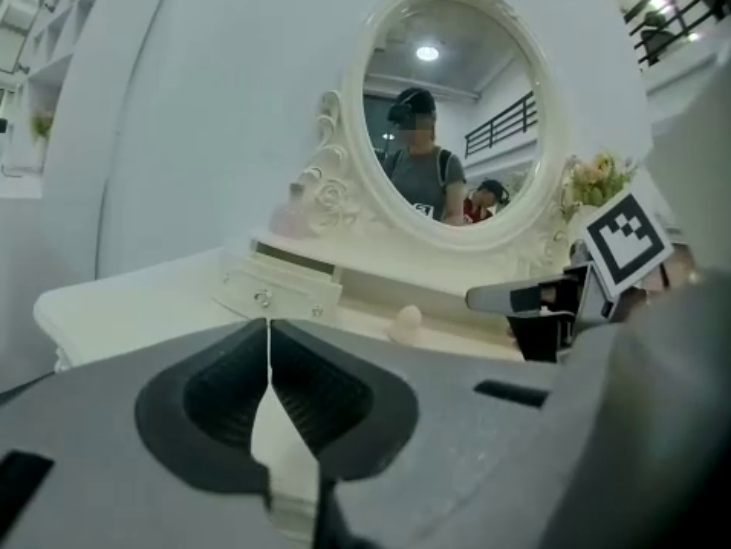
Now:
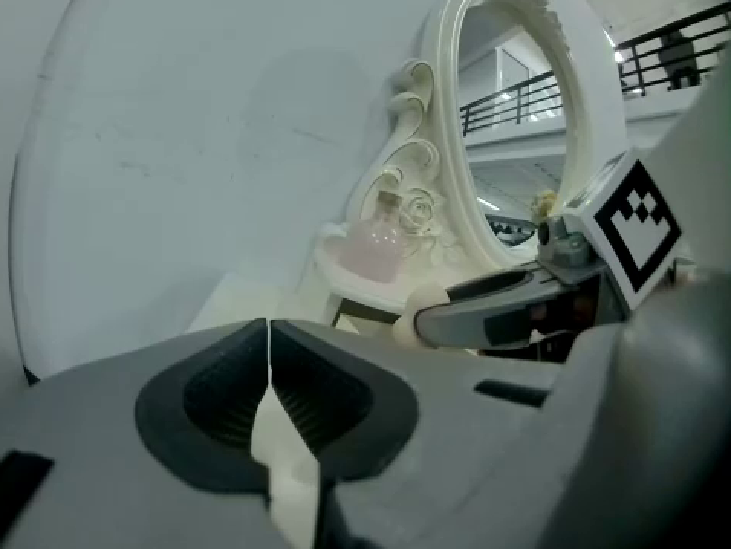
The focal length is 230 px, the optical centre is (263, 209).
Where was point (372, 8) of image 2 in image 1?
[307, 57]
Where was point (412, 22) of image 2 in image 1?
[338, 57]
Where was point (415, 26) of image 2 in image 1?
[341, 60]
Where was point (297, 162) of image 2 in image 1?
[260, 174]
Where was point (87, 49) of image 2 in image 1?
[144, 116]
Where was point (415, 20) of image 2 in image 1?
[341, 54]
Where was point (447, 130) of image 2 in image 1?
[352, 135]
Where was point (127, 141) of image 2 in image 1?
[170, 171]
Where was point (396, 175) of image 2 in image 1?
[315, 173]
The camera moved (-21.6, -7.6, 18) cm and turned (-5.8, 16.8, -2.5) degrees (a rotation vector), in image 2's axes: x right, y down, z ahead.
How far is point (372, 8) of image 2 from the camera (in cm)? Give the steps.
Match in image 1: (307, 57)
Lens distortion: too large to triangulate
Depth by eye ≈ 31.8 cm
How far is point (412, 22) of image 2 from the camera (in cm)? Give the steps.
Match in image 1: (338, 57)
Lens distortion: too large to triangulate
Depth by eye ≈ 31.2 cm
